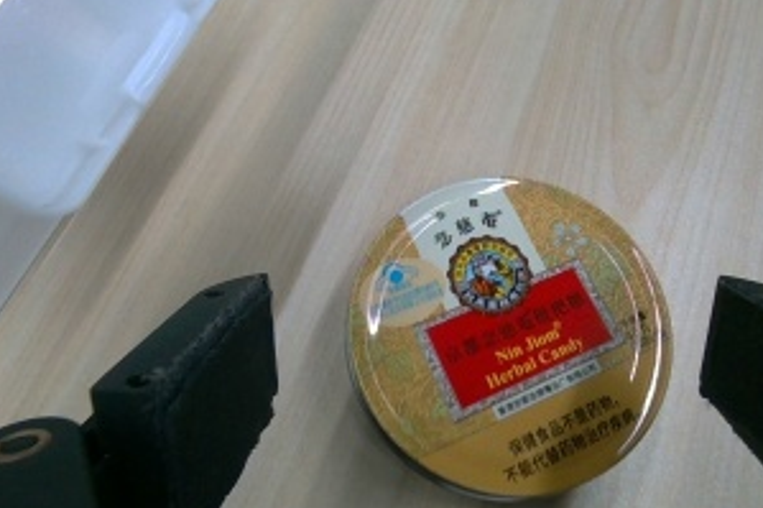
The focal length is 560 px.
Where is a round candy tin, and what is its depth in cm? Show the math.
Position in the image: (511, 325)
Edge pixels: (510, 179), (510, 499)
Size in the image = 499 - 179 = 320 px
True size ≈ 7.0 cm
Depth = focal length * true size / size in the image = 560 * 7.0 / 320 = 12.2 cm
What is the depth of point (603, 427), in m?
0.112
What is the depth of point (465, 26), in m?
0.178
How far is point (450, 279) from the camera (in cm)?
12.1
